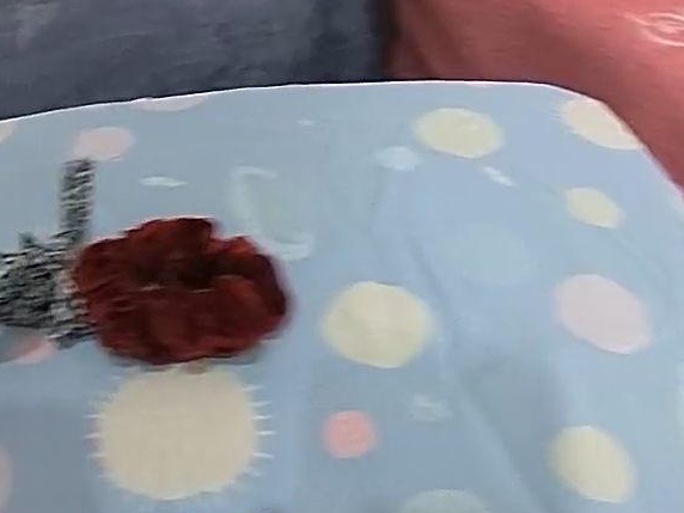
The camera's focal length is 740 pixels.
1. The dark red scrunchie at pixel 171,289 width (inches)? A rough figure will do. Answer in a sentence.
Width-wise, the dark red scrunchie at pixel 171,289 comes in at 3 inches.
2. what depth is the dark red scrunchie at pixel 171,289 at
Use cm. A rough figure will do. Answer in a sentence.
Along the camera's viewing axis, the dark red scrunchie at pixel 171,289 is 28 centimetres out.
